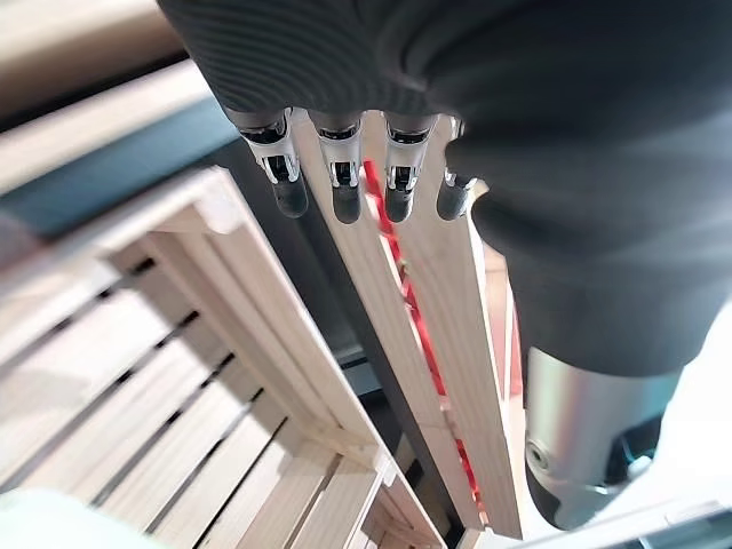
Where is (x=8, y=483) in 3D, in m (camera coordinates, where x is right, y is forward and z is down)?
(-0.293, 0.283, 0.151)

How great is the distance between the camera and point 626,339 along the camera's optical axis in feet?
0.240

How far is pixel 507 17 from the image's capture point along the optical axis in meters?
0.045

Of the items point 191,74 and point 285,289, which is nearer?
point 191,74

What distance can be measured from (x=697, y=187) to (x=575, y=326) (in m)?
0.033

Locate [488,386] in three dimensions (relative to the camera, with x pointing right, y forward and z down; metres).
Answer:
(0.150, 0.468, 0.118)

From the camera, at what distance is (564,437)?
0.102 m

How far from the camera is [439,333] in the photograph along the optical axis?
1.398 ft

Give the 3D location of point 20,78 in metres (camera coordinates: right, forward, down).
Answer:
(-0.154, 0.153, -0.095)

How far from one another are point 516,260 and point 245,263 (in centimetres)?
33.3

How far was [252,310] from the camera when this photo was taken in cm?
42.0

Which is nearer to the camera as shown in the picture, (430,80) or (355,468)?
(430,80)

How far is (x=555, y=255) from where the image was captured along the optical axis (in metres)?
0.065

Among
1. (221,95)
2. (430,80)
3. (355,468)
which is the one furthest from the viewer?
(355,468)

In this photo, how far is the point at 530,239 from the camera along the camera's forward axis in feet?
0.215

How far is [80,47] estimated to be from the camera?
159 mm

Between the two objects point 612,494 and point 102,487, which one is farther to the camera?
point 102,487

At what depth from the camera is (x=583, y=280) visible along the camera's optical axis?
6.6 cm

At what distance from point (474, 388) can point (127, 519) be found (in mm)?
418

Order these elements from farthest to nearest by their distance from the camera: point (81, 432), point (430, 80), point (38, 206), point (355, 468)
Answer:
point (355, 468) > point (81, 432) > point (38, 206) > point (430, 80)

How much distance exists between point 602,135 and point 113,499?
48.4 cm

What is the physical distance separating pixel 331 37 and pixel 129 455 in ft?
1.456

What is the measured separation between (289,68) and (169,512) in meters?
0.500
